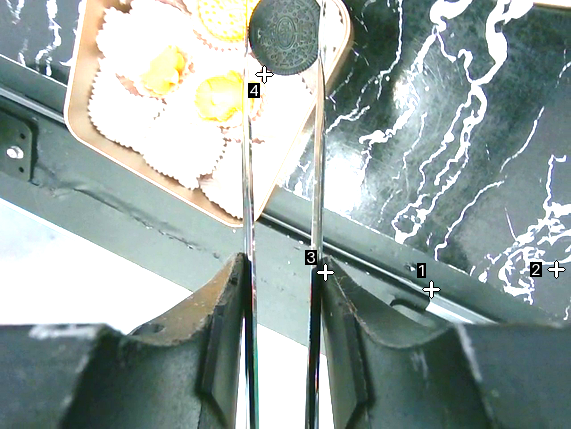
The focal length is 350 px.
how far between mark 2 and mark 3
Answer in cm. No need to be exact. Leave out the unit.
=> 29
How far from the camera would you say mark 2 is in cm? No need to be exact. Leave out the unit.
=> 30
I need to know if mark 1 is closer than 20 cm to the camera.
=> No.
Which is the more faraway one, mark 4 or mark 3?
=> mark 4
